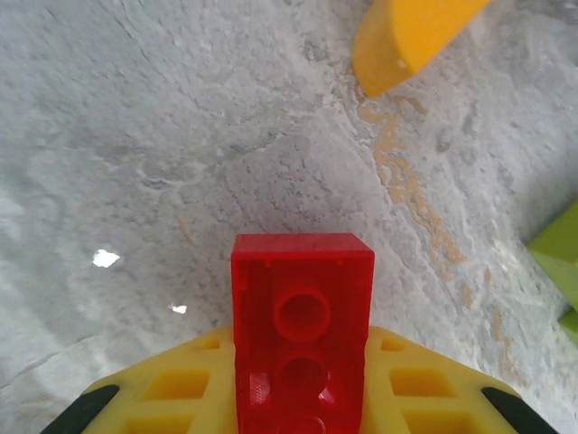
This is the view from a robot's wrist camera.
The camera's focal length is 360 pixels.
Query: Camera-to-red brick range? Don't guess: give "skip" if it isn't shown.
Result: 8.2 centimeters
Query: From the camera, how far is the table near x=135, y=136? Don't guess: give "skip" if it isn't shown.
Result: 10.0 centimeters
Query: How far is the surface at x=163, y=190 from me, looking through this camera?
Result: 10.3 centimeters
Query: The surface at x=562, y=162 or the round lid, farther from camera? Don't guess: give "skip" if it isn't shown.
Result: skip
